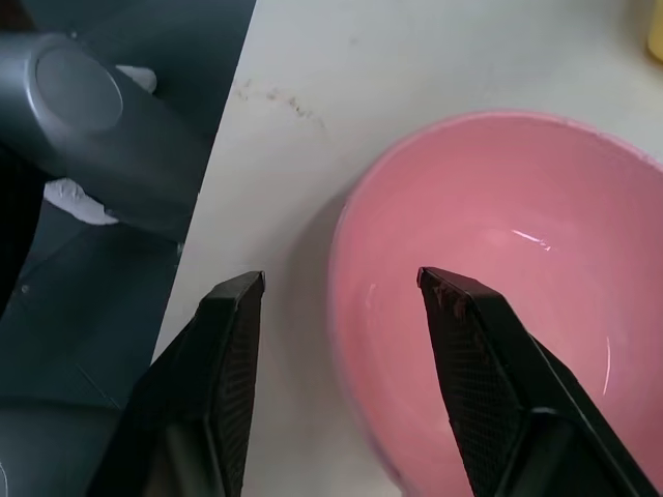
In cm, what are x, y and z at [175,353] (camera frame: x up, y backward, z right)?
(-1.7, -6.5, -2.4)

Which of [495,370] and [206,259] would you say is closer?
[495,370]

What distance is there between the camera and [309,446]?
11.7cm

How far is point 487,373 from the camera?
0.066 meters

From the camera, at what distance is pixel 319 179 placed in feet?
0.618

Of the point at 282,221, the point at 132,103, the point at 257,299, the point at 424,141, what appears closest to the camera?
the point at 257,299

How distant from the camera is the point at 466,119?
13.1 cm

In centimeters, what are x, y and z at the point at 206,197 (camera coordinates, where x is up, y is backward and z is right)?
(2.3, -18.5, -5.4)

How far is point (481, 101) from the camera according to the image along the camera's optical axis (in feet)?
0.705

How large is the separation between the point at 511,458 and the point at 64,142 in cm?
33.0

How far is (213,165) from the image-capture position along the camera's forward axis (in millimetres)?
192

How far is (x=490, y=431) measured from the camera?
6.6 centimetres

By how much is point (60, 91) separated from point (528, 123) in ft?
0.979

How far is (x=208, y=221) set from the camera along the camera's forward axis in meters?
0.180

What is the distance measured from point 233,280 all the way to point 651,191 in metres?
0.147

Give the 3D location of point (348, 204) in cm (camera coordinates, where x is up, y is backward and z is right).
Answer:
(1.4, -13.3, 0.7)

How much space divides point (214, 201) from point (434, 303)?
12.1 cm

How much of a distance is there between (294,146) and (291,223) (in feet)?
0.138

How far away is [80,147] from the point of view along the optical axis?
0.297 m

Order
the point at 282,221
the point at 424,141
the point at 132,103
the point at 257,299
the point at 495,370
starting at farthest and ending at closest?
the point at 132,103
the point at 282,221
the point at 424,141
the point at 257,299
the point at 495,370

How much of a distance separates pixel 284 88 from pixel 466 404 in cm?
18.2

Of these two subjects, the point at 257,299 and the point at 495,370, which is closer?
the point at 495,370

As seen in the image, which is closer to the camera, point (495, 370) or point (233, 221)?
point (495, 370)
